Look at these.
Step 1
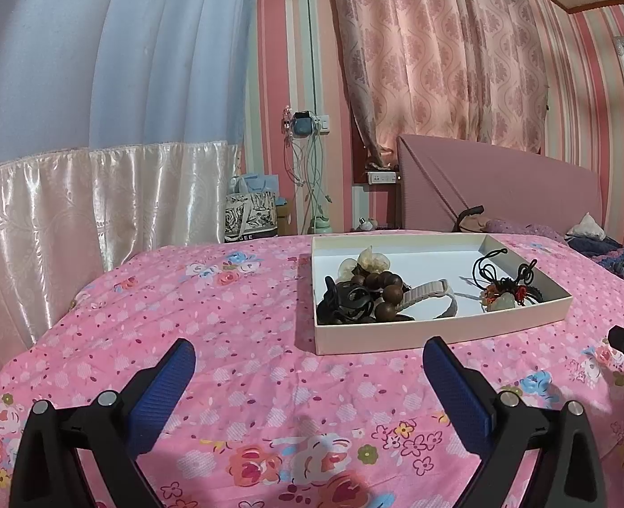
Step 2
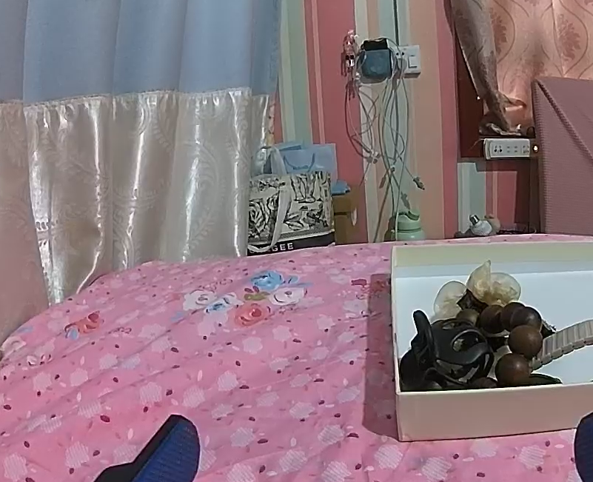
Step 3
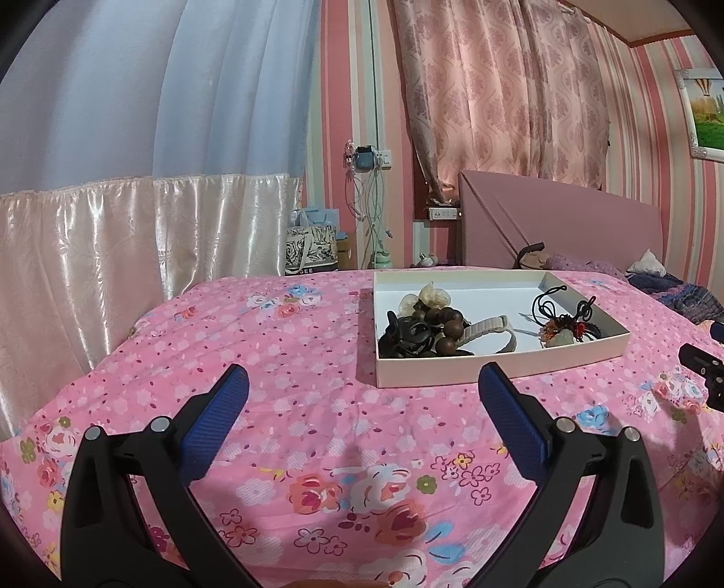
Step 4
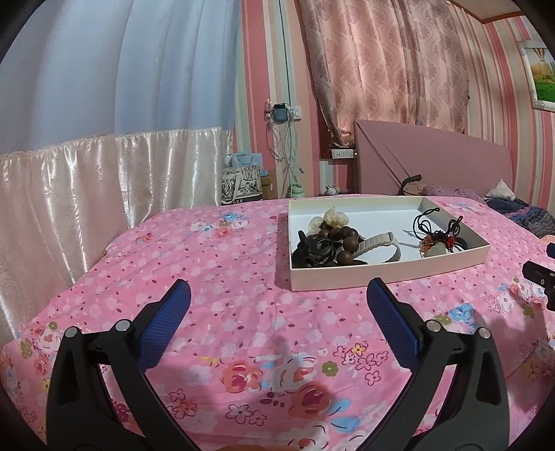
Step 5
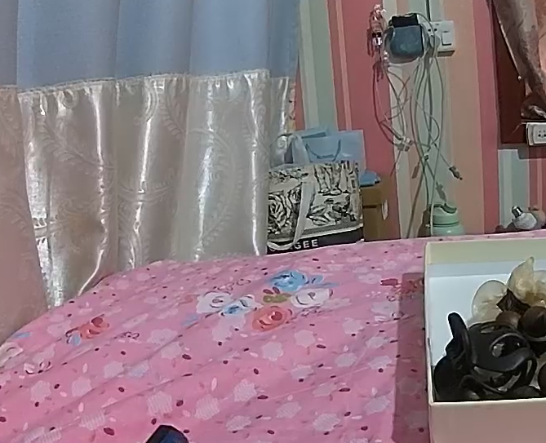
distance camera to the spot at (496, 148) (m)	1.28
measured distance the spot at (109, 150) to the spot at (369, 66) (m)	0.95
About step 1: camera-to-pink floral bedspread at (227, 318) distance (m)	0.30
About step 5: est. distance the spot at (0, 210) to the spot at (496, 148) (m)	1.23
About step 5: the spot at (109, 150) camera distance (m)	0.57
